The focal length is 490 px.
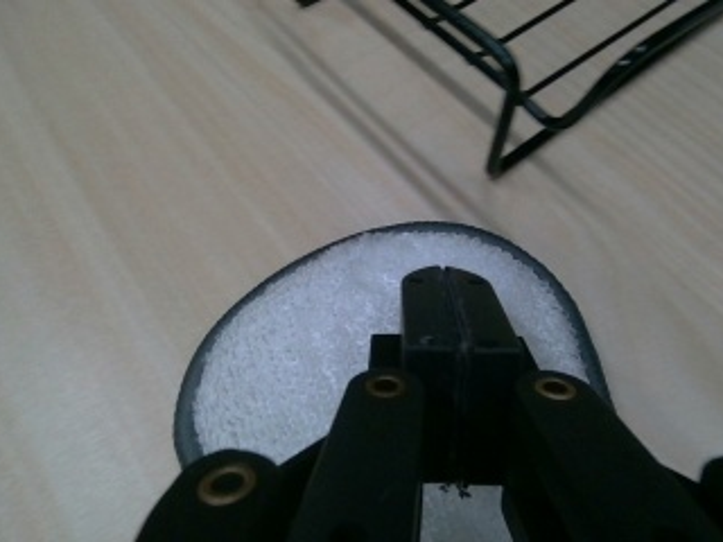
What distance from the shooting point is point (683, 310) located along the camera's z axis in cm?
13.0

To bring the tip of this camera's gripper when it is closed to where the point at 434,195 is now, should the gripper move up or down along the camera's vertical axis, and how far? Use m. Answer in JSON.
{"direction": "up", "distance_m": 0.030}

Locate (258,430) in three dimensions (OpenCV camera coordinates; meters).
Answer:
(-0.020, 0.031, 0.097)

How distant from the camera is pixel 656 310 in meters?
0.131

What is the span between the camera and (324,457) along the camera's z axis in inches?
2.27

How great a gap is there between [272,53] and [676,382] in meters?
0.168

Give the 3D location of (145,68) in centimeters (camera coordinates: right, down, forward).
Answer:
(-7.7, -7.3, 18.0)

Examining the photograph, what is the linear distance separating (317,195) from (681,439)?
4.70 inches

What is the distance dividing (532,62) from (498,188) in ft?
0.187

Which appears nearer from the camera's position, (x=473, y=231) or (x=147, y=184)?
(x=473, y=231)

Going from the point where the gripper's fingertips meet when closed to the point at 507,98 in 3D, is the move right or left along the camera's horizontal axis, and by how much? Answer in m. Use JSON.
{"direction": "right", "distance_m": 0.020}

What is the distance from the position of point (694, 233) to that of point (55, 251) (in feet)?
0.624

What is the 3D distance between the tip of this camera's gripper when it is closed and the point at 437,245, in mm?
20

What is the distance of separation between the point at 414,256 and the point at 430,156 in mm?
47

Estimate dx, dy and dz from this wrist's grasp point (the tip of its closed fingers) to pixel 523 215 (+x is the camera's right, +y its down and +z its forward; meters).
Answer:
(0.033, -0.023, 0.034)

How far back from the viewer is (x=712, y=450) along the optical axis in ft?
0.377

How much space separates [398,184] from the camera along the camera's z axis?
15.3 cm

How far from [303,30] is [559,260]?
0.126 meters

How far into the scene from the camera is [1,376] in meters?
0.135

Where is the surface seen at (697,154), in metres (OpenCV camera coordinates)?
(0.109, -0.038, 0.152)

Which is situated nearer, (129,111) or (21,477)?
(21,477)

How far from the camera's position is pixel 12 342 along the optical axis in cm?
13.8

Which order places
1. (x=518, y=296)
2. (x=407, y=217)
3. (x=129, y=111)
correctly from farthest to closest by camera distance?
(x=129, y=111), (x=407, y=217), (x=518, y=296)

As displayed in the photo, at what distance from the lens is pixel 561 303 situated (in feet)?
0.377

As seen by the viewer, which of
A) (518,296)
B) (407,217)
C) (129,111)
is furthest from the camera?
(129,111)

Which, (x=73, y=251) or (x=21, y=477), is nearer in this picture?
(x=21, y=477)

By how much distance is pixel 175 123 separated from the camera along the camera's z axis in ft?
0.554
